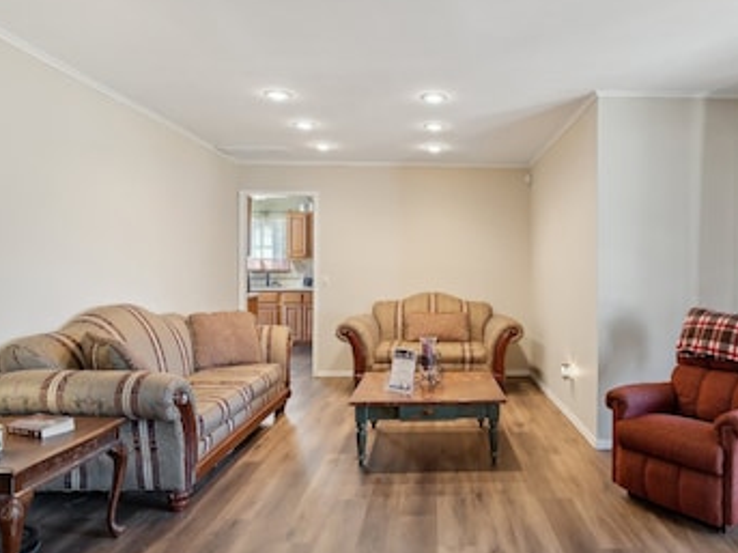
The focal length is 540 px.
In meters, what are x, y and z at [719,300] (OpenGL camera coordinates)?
(2.56, -0.17, -3.56)

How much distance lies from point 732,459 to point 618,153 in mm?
2148

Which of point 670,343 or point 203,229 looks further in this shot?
point 203,229

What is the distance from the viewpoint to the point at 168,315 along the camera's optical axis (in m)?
4.61

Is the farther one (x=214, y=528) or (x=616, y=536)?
(x=214, y=528)

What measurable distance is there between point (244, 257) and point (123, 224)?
89.7 inches

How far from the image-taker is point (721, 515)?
241 centimetres

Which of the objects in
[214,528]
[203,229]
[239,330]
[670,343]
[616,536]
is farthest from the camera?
[203,229]

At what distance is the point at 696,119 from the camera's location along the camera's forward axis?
3542 millimetres

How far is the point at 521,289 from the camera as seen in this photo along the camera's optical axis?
6.31 meters

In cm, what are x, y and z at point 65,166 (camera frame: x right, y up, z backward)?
(-187, 71, -380)

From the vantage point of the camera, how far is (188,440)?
10.5 feet

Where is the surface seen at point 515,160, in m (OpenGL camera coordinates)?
(1.74, 1.36, -6.03)

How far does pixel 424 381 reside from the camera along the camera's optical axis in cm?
396

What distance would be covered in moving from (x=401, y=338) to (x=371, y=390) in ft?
6.83

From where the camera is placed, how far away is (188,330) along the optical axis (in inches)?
183

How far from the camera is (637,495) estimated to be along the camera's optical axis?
2841mm

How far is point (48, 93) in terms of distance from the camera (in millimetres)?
3623

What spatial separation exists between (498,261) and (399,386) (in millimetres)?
3155

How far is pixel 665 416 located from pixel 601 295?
105 cm

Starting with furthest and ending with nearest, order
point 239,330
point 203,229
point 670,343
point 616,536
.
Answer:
1. point 203,229
2. point 239,330
3. point 670,343
4. point 616,536

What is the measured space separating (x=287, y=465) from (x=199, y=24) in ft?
8.88

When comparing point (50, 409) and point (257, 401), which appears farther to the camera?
point (257, 401)
